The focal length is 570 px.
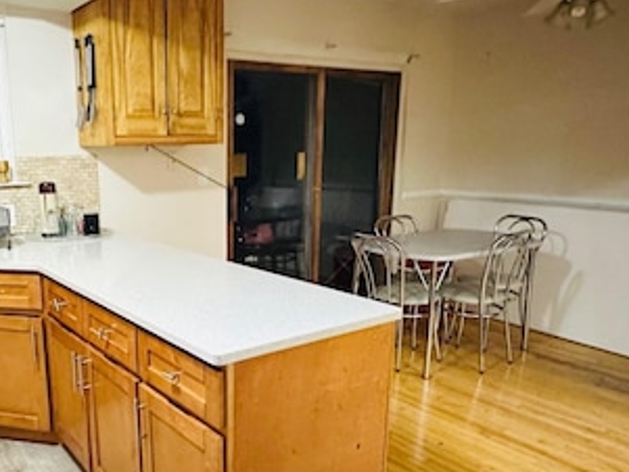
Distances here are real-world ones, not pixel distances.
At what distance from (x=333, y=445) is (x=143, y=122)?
6.70 ft

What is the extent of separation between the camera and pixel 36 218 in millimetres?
3109

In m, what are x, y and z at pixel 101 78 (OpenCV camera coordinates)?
(-1.15, -0.84, 2.95)

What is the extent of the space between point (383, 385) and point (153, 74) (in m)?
2.10

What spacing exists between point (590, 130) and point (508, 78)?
0.80 metres

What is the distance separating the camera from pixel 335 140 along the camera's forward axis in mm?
4766

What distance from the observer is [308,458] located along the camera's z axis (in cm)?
163

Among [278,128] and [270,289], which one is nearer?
[270,289]

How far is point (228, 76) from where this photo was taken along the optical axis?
3928 mm

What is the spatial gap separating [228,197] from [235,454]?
2761mm

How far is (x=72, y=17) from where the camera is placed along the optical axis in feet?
10.4

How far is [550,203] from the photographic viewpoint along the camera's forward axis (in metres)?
4.93

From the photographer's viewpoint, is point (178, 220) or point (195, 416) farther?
point (178, 220)

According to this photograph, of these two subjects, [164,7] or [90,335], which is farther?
[164,7]

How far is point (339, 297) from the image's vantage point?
6.28ft

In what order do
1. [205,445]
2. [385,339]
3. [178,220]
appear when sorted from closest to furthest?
1. [205,445]
2. [385,339]
3. [178,220]

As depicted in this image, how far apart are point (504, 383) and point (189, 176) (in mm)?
2358

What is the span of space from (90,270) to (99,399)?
1.80 ft

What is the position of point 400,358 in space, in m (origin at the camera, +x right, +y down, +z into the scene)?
(0.55, 0.86, 4.12)

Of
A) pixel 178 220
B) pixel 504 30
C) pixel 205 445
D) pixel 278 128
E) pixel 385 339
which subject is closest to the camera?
pixel 205 445

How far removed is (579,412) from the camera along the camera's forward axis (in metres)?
3.39

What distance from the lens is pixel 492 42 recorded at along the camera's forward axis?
5361 millimetres

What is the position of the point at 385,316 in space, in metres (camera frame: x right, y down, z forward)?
(0.19, 0.24, 1.73)
